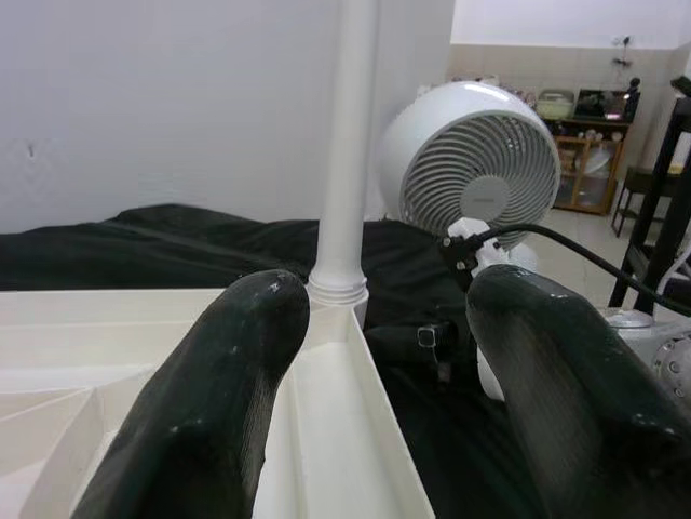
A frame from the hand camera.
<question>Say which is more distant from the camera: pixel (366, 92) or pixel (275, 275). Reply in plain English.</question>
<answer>Pixel (366, 92), it's more distant.</answer>
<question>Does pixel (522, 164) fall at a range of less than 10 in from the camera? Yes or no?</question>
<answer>No</answer>
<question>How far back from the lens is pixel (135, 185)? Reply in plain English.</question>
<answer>That's 23.0 in.</answer>
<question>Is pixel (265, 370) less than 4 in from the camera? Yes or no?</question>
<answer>Yes</answer>
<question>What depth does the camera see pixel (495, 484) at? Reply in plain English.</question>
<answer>Approximately 9.2 in.</answer>
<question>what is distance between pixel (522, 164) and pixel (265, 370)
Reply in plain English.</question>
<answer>Around 24.2 in.</answer>
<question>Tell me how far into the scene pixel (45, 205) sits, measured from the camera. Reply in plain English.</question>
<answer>Somewhere near 19.6 in.</answer>
